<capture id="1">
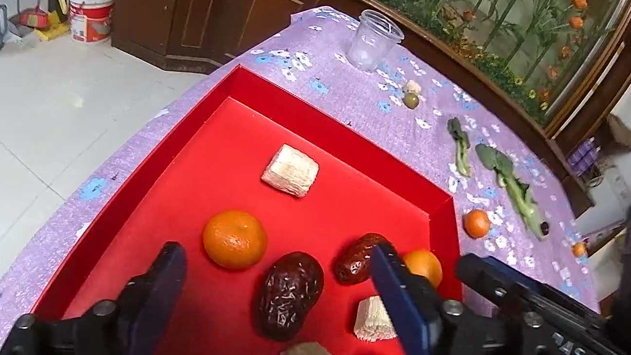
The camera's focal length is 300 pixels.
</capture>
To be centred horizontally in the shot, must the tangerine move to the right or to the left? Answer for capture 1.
left

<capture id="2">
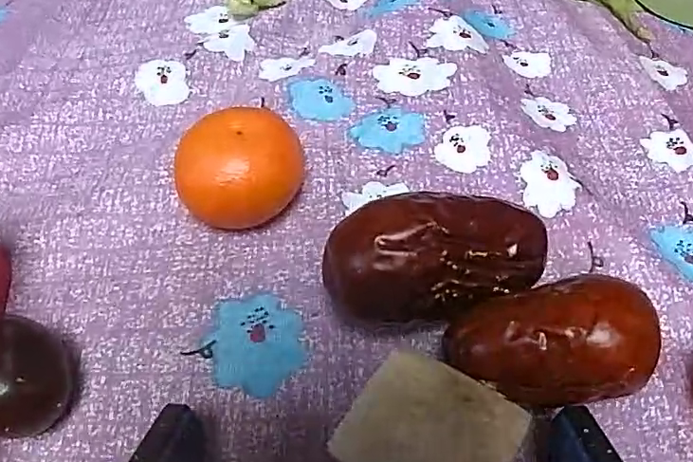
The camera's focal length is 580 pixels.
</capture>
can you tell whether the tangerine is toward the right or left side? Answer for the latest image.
left

